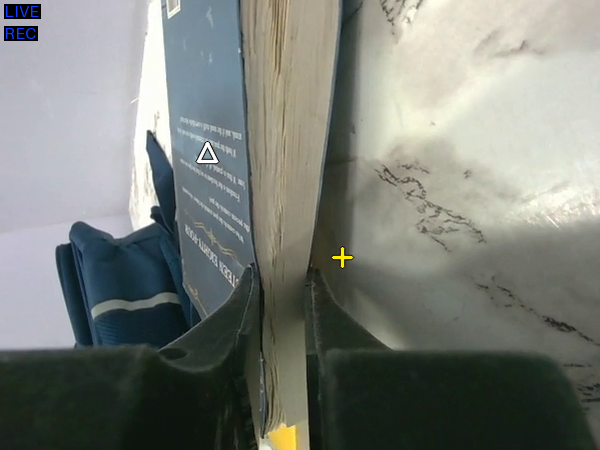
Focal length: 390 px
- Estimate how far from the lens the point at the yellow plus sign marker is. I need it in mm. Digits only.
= 154
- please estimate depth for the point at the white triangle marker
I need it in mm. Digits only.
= 174
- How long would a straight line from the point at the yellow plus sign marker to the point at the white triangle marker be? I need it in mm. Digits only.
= 75
